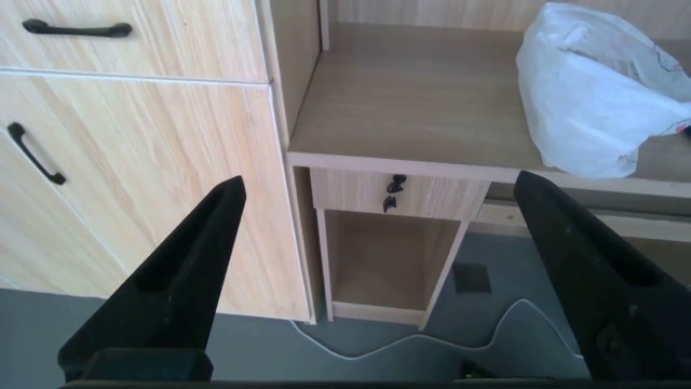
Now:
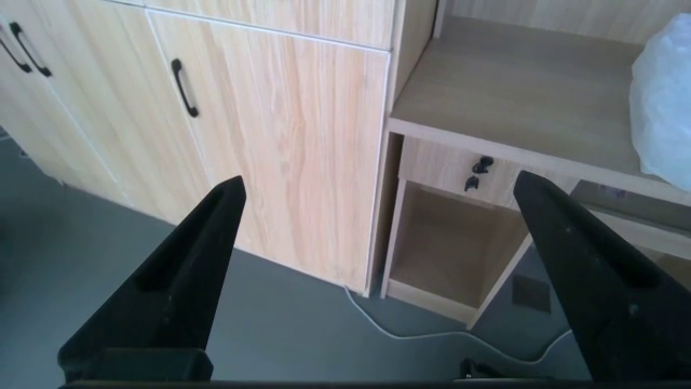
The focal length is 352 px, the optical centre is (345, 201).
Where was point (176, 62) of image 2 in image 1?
[15, 126]
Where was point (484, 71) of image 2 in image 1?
[380, 81]
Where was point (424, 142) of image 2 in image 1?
[332, 170]
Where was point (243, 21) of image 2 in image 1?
[86, 70]
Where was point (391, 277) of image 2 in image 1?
[334, 300]
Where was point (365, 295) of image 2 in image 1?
[312, 322]
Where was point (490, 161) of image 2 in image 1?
[403, 178]
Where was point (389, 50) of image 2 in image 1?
[268, 82]
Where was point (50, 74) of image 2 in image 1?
out of view
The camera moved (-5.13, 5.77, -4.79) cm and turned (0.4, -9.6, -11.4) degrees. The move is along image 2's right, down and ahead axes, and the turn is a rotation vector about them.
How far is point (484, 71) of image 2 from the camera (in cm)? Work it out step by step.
In image 1: (380, 81)
Lens distortion: small
Without the rotation = (380, 81) rotated by (-0.4, 9.6, 11.4) degrees = (465, 95)
Shift in y = 95 - 71 = 24 px
Pixels from centre = 95 - 201 = -106 px
Depth = (focal length * move down - pixels from centre * move ahead) / shift = (352 * 5.77 - (-106) * (-4.79)) / 24 = (2031.04 - 507.74) / 24 = 1523.3 / 24 = 63.5 cm
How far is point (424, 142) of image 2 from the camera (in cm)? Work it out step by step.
In image 1: (332, 170)
Lens distortion: small
Without the rotation = (332, 170) rotated by (-0.4, 9.6, 11.4) degrees = (397, 176)
Shift in y = 176 - 142 = 34 px
Pixels from centre = 176 - 201 = -25 px
Depth = (focal length * move down - pixels from centre * move ahead) / shift = (352 * 5.77 - (-25) * (-4.79)) / 34 = (2031.04 - 119.75) / 34 = 1911.29 / 34 = 56.2 cm
